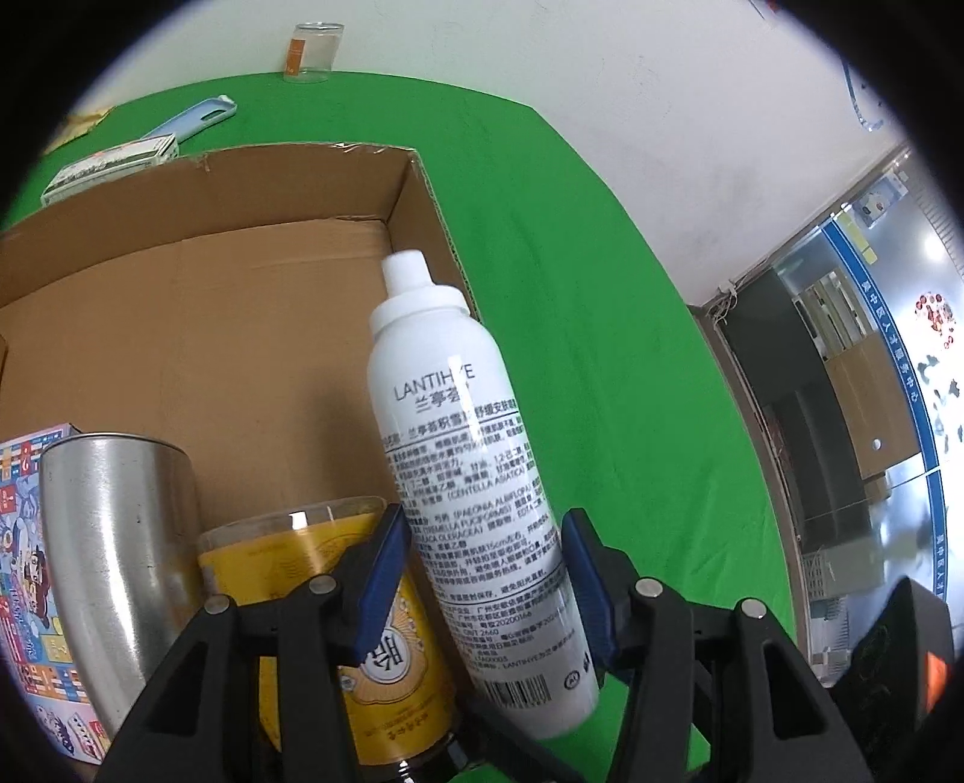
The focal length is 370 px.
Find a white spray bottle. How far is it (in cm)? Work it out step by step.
Position in the image: (457, 457)
Opposite edges: (406, 518), (538, 473)
Size in pixels = sqrt((538 - 406)^2 + (518 - 473)^2) = 139 px
Real size: about 4.0 cm
Depth = focal length * real size / size in pixels = 370 * 4.0 / 139 = 10.6 cm
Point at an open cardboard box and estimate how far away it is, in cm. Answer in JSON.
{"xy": [253, 314], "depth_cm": 19.4}
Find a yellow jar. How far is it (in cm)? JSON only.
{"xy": [410, 692], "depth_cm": 9.2}
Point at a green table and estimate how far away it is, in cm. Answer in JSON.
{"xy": [573, 300], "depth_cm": 33.0}
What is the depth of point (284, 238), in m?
0.221
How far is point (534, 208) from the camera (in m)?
0.378
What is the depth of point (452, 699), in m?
0.101
